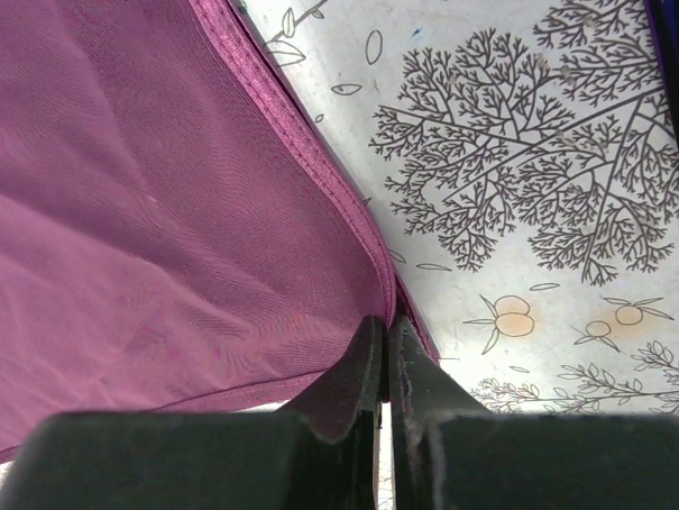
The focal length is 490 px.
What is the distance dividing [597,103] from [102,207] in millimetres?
156

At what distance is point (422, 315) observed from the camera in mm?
147

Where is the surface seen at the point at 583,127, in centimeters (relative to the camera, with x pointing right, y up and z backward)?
(5.3, 2.8, -10.1)

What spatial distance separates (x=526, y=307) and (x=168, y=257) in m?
0.120

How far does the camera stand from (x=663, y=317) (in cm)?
11.6

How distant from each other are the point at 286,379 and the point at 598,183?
132 millimetres

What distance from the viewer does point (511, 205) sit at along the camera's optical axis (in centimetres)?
11.7

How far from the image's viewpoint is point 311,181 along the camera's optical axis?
0.448 feet

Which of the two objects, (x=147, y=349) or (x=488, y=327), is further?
(x=147, y=349)

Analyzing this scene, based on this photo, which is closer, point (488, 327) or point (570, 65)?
point (570, 65)

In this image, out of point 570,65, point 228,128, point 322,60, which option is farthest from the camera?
point 228,128

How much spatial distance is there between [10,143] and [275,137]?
0.104 metres

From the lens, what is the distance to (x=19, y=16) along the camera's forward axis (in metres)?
0.146

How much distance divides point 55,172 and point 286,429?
0.572ft

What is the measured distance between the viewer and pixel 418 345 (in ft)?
0.371

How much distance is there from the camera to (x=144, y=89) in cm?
14.2

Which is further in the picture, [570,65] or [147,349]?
[147,349]

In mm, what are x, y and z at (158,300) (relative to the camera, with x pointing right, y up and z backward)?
(-67, -17, -190)

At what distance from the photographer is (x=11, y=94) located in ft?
0.539

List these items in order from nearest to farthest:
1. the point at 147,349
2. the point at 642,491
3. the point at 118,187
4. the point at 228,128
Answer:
the point at 642,491, the point at 228,128, the point at 118,187, the point at 147,349

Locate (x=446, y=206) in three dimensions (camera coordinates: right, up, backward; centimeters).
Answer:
(2.8, 1.3, -12.5)

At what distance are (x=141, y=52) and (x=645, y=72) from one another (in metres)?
0.123

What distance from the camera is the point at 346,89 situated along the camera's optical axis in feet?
0.390
